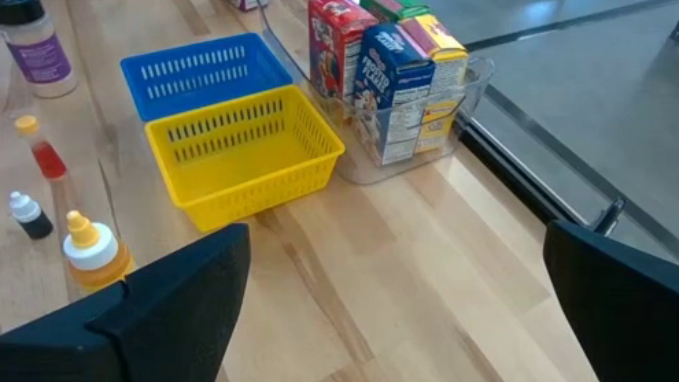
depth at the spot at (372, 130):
0.45m
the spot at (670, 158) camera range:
1.79m
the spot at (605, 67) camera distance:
2.23m
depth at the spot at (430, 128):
0.45m
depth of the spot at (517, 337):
0.35m
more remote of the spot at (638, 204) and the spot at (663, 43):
the spot at (663, 43)
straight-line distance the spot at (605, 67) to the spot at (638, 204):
0.98m
